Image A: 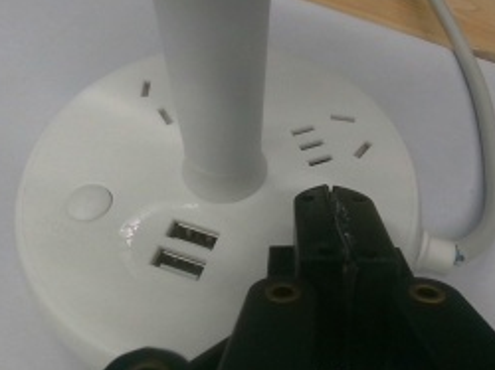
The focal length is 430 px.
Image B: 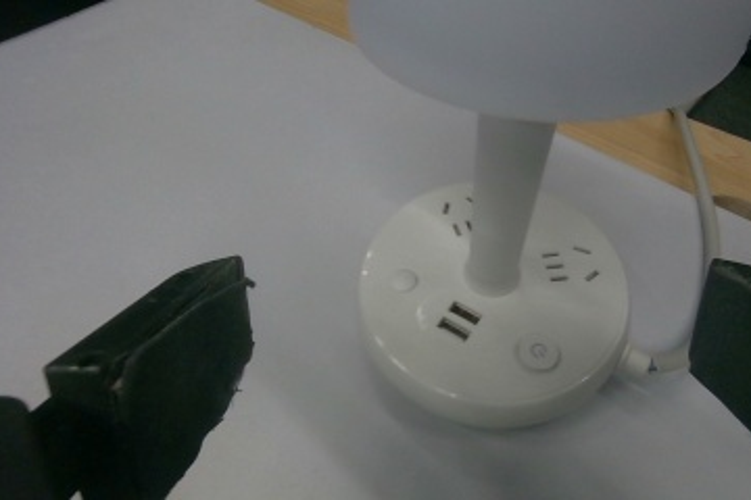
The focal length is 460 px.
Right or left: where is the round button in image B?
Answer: Right
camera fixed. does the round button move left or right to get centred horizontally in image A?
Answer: Right
